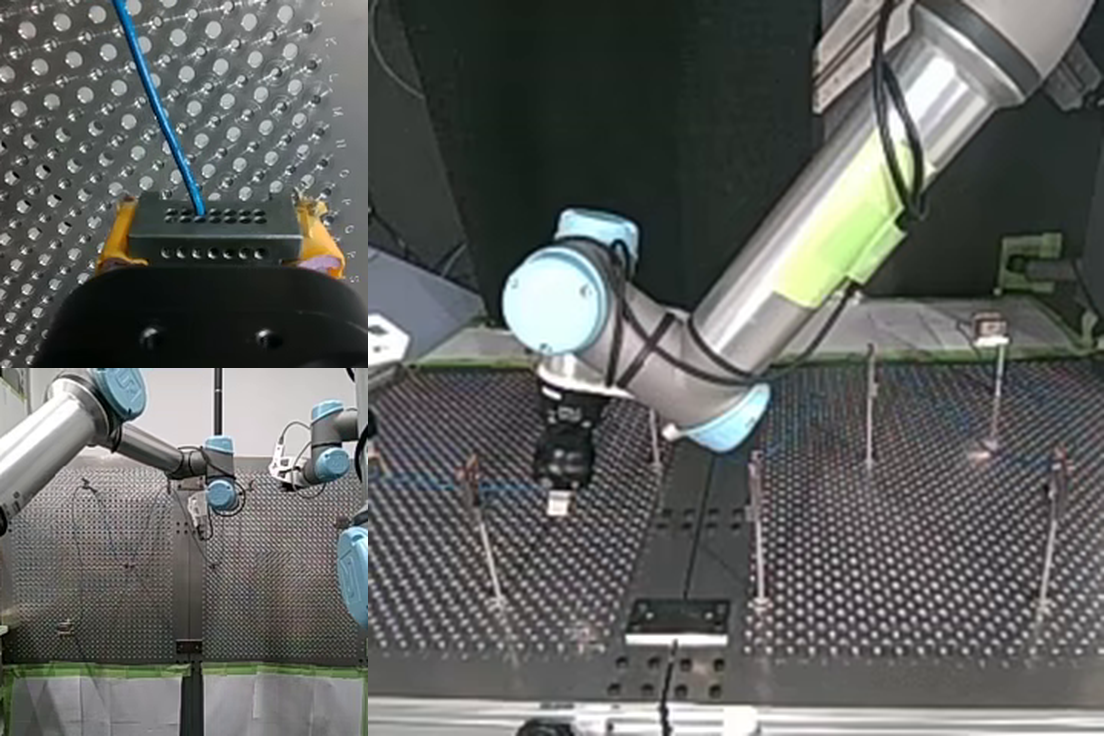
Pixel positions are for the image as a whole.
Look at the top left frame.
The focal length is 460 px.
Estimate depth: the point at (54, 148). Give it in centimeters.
29.8 centimeters
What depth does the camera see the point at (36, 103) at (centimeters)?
28.8 centimeters
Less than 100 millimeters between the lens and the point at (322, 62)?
no
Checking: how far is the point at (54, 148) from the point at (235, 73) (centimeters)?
12.3 centimeters
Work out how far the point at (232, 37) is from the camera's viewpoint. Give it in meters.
0.282 meters
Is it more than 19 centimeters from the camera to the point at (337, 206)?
yes
